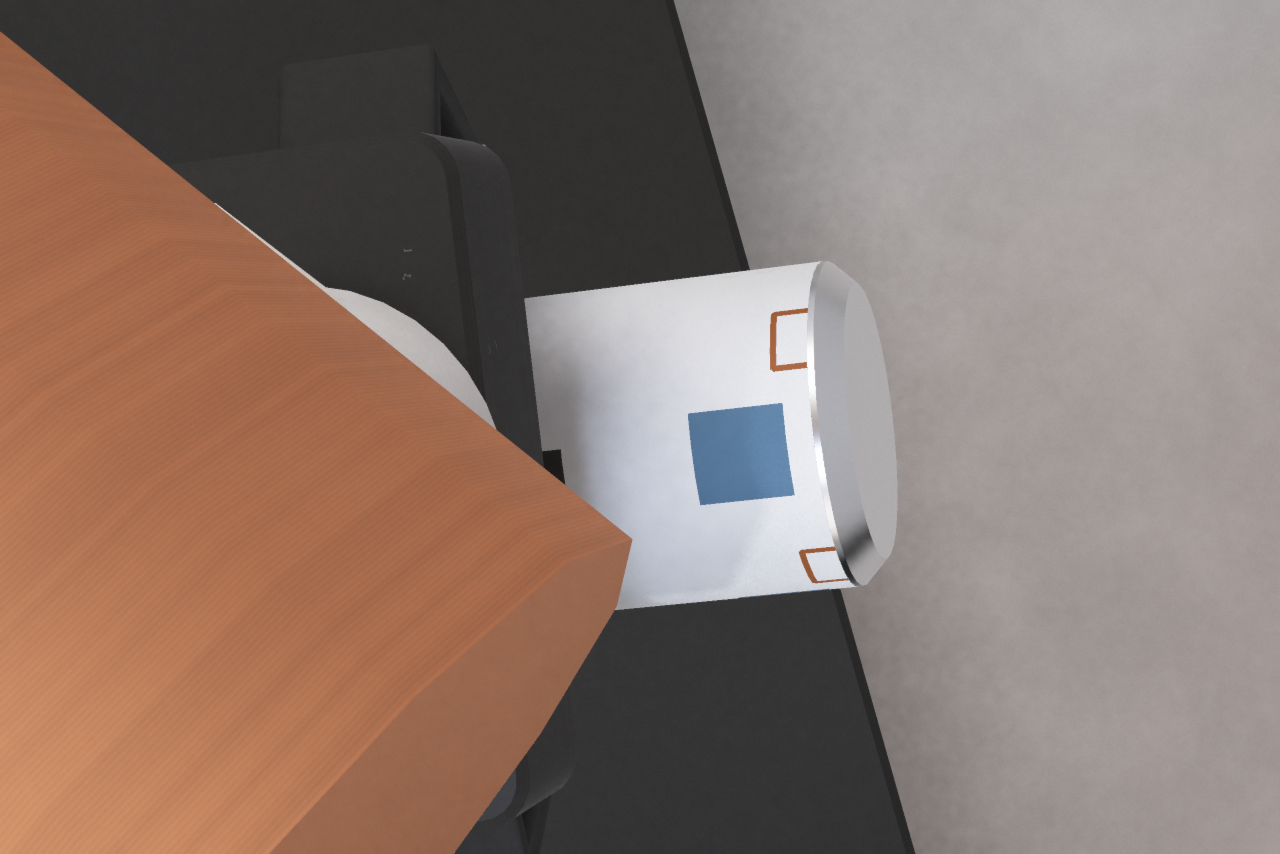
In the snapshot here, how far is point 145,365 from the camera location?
0.224m

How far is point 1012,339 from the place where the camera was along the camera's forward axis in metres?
1.351

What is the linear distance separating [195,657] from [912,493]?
3.760 feet

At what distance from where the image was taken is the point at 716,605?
2.080 feet

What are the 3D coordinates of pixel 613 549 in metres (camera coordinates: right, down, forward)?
(-0.002, 0.011, 0.249)

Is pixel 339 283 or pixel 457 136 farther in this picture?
pixel 457 136

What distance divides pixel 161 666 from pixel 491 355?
196mm

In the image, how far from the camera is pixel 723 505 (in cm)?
44.5

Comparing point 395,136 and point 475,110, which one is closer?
point 395,136

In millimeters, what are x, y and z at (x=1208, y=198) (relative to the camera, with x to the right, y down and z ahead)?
(269, -108, 1354)

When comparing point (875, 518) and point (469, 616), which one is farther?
point (875, 518)

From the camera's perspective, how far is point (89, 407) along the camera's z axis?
0.218 meters

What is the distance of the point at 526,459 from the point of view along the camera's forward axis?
25.4 centimetres

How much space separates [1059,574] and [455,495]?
1.125m

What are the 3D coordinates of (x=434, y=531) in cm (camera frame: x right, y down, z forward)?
(-1.6, 0.8, 22.6)

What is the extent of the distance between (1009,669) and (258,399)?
112.5 centimetres

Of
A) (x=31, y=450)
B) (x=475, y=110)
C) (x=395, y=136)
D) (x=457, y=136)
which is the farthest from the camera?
(x=475, y=110)

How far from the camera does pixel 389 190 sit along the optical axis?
39.7 centimetres

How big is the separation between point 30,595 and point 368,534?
1.07 inches

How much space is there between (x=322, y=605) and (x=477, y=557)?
0.017 metres

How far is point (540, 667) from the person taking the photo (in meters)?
0.260

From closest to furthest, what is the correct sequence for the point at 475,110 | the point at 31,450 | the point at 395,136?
the point at 31,450, the point at 395,136, the point at 475,110

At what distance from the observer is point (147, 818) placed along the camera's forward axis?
203 mm
